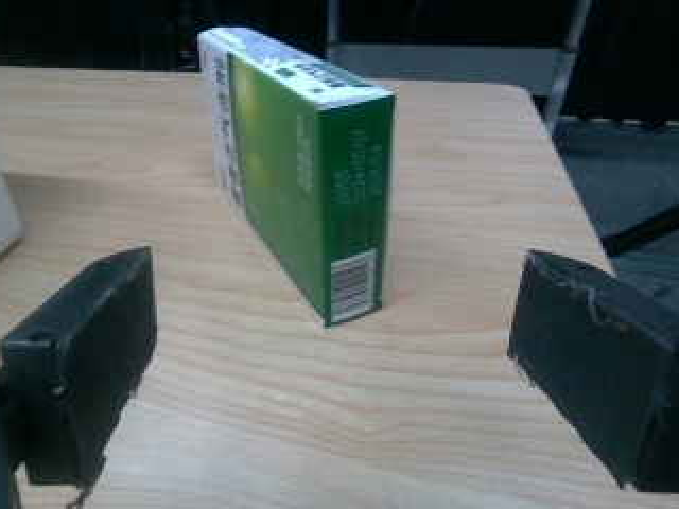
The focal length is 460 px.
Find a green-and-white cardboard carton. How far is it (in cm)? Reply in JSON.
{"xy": [296, 164], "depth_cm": 15.9}
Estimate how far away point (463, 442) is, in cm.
14.2
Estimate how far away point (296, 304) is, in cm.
19.6
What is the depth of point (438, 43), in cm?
136.6
